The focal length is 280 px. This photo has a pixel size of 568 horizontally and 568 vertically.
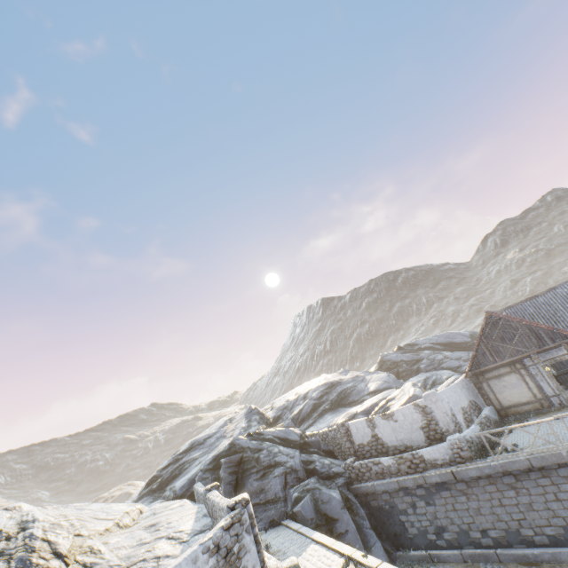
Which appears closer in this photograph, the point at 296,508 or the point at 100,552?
the point at 100,552

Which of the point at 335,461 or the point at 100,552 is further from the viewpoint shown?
the point at 335,461

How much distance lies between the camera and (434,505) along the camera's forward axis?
537 inches

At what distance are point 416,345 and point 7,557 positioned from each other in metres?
39.5

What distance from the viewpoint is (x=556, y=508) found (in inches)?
432

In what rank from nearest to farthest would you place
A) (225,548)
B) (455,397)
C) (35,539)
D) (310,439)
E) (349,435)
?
(225,548) < (35,539) < (455,397) < (349,435) < (310,439)

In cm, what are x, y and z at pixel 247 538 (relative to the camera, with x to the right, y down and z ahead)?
(-106, 730, 815)

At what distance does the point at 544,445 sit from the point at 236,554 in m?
13.1

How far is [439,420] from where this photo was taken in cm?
1487

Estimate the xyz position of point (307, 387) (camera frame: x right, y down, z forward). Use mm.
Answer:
(2759, 12128, 33312)

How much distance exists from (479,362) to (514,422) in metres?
3.47

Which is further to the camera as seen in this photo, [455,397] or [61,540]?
[455,397]

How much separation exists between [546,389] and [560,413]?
137 cm

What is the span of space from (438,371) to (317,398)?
1310 centimetres

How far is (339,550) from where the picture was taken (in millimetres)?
10133

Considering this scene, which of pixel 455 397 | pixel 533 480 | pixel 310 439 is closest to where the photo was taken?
pixel 533 480

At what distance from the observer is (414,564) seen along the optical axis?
44.0ft

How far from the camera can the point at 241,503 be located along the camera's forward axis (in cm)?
864

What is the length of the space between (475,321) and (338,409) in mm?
59318

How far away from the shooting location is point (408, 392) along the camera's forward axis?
21.3 metres

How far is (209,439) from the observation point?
24906 mm

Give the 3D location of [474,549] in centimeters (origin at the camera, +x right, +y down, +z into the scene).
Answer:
(824, 1151, 1230)

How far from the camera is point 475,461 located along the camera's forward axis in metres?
13.1
